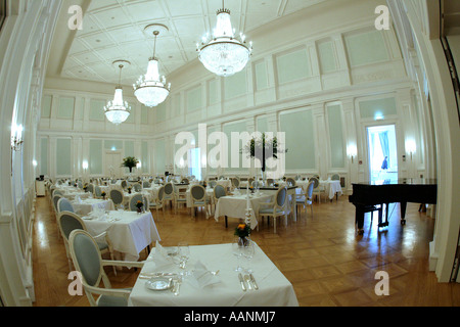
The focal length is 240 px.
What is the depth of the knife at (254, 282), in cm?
129.7
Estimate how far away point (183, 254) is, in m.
1.608
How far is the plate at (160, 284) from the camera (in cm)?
132.5
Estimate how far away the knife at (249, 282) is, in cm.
132.7
